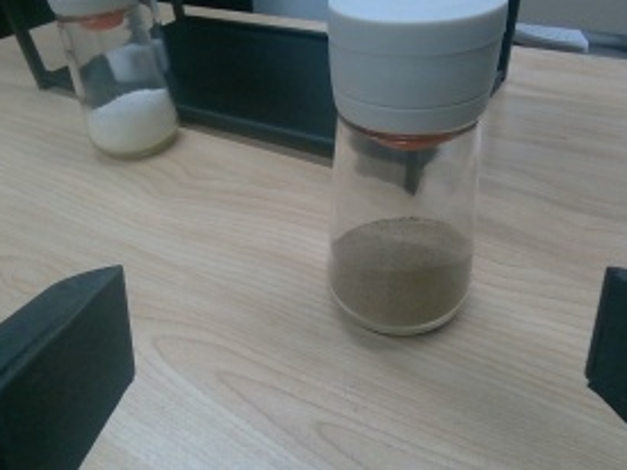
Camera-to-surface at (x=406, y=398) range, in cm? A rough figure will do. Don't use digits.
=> twenty-one centimetres
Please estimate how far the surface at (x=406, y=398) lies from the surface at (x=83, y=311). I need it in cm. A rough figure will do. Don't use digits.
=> seventeen centimetres
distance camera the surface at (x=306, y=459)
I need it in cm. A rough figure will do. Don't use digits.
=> nineteen centimetres
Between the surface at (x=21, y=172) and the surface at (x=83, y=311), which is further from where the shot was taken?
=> the surface at (x=21, y=172)
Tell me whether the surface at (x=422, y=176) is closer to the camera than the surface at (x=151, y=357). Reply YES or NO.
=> YES
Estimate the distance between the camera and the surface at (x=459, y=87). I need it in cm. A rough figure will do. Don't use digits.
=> sixteen centimetres
